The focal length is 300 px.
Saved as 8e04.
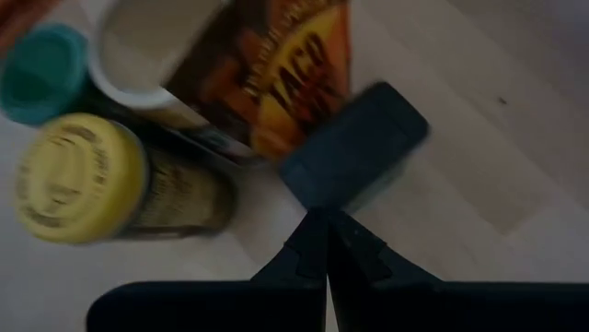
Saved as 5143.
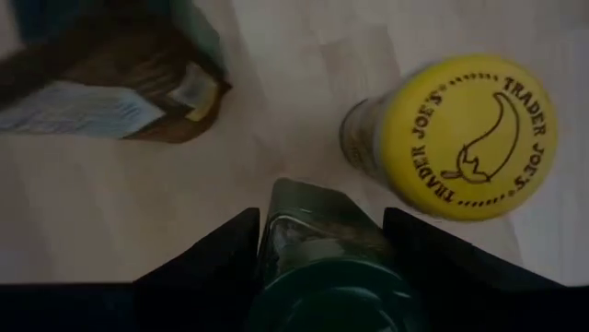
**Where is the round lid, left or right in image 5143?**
right

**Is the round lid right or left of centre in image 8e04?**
left

